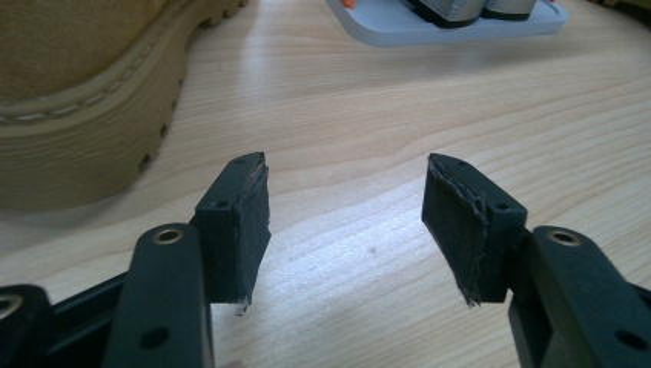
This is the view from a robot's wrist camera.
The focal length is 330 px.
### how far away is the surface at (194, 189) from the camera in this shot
about 154 mm

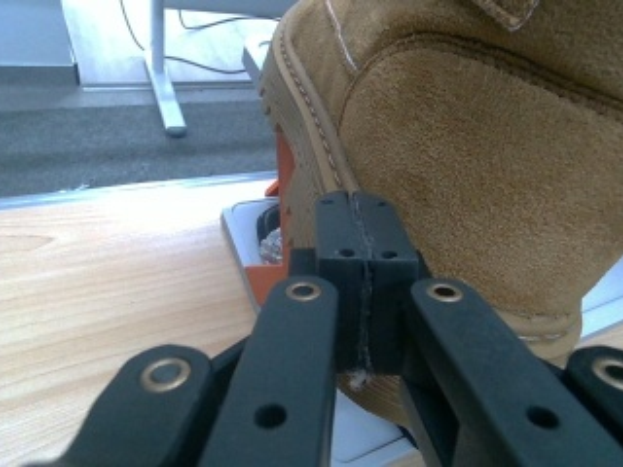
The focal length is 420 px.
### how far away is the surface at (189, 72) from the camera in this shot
about 1691 mm

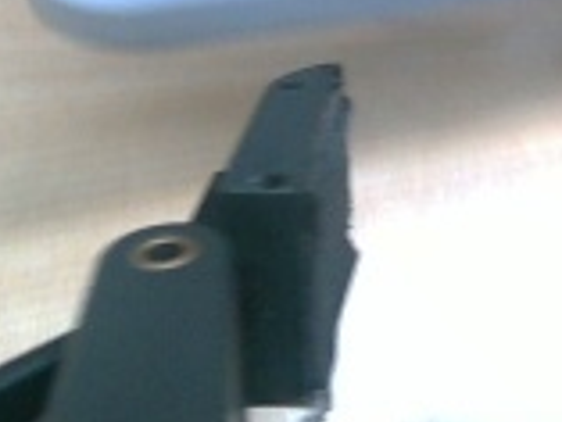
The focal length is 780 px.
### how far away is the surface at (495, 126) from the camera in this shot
about 174 mm

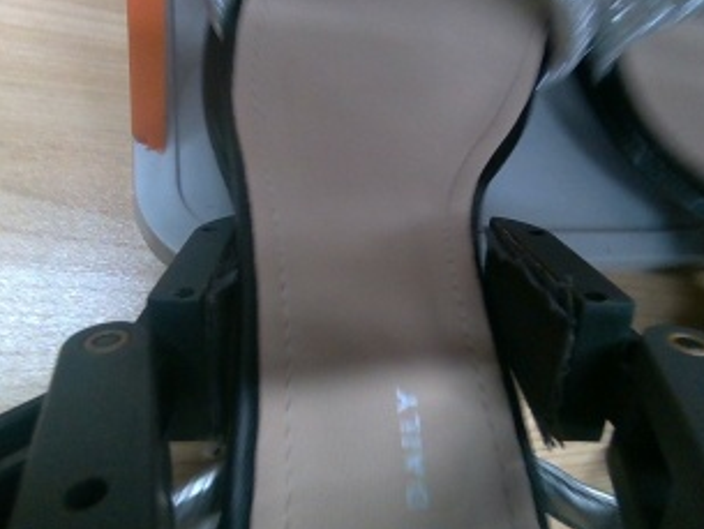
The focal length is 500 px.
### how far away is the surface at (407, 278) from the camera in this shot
about 86 mm

